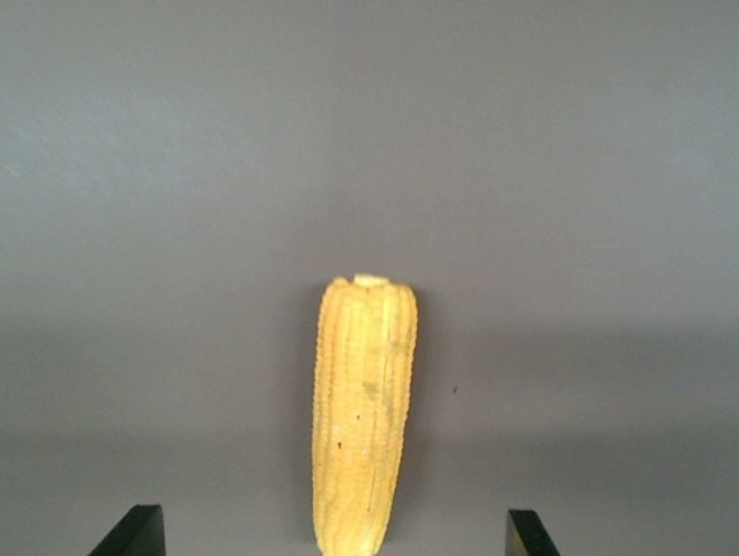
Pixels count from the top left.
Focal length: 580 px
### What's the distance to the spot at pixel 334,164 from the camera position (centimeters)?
about 32.1 cm

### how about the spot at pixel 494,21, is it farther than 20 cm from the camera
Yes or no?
yes

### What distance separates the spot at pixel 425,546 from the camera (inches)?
about 13.2 in

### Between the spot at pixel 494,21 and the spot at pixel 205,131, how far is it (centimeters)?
about 16.5 cm

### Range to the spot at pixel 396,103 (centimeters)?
about 31.7 cm

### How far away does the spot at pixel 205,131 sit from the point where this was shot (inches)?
about 12.7 in

